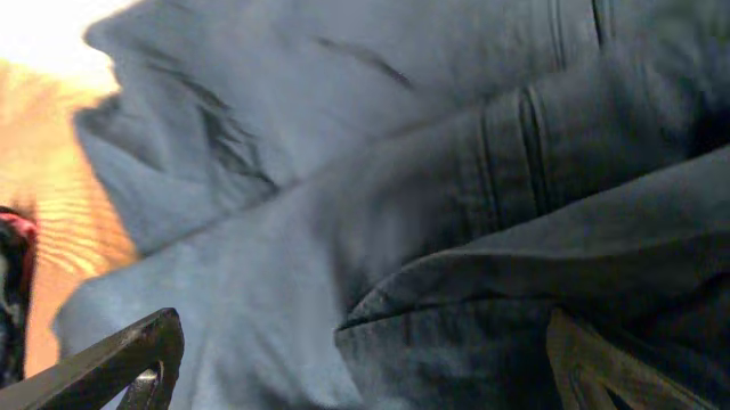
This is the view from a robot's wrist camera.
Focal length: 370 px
How much distance separates the camera from the point at (399, 106)?
=> The depth of the point at (399, 106) is 16.8 cm.
How much distance separates the camera from the point at (63, 377)?
=> The depth of the point at (63, 377) is 6.3 cm.
How much distance separates the camera from the point at (67, 205)?
=> The depth of the point at (67, 205) is 41.5 cm.
How much distance separates the camera from the point at (530, 62)?
=> The depth of the point at (530, 62) is 13.8 cm.
How much distance separates the camera from the point at (353, 134)?
=> The depth of the point at (353, 134) is 17.9 cm.
How much distance separates the camera from the point at (70, 194)?
=> The depth of the point at (70, 194) is 41.4 cm.
Where along the depth axis is the point at (692, 148), counting from the camera?
=> The point at (692, 148) has a depth from the camera of 11.0 cm.
What's the straight distance from the point at (67, 205) over to the point at (692, 148)?
=> The distance of the point at (67, 205) from the point at (692, 148) is about 52.9 cm.
